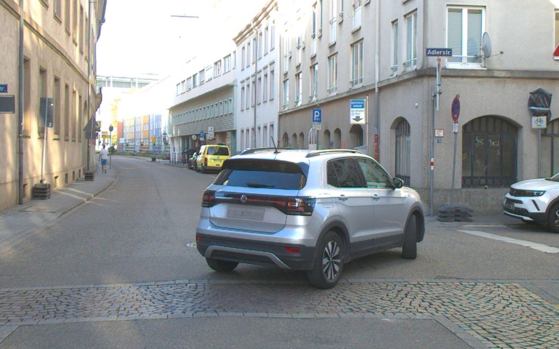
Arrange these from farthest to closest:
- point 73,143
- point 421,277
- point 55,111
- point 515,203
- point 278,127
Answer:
point 278,127 → point 73,143 → point 55,111 → point 515,203 → point 421,277

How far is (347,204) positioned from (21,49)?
45.2ft

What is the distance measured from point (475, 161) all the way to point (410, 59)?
4.87 metres

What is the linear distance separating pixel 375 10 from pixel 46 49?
11.0m

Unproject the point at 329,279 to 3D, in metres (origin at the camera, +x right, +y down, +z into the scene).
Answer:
(0.58, 1.15, 7.94)

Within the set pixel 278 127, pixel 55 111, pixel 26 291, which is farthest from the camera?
pixel 278 127

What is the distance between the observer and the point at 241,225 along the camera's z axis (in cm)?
805

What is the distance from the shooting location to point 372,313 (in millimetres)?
7116

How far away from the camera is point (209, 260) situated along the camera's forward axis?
8639 mm

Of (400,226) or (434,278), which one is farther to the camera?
(400,226)

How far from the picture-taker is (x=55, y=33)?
81.9 feet

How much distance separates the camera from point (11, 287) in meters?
8.32

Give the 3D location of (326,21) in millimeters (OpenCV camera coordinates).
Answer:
(1960, -6101, 28433)

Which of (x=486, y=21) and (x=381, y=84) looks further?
(x=381, y=84)

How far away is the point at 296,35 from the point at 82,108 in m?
11.4

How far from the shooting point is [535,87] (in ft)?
59.5

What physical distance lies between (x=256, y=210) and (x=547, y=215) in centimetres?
939

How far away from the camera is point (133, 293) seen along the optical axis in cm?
769

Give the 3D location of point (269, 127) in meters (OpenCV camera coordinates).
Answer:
(-0.59, -2.78, 42.04)

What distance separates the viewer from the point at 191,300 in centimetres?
753

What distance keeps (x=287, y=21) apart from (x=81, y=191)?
16121 millimetres

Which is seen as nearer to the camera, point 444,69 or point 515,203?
point 515,203

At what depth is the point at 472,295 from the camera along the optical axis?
26.4 feet
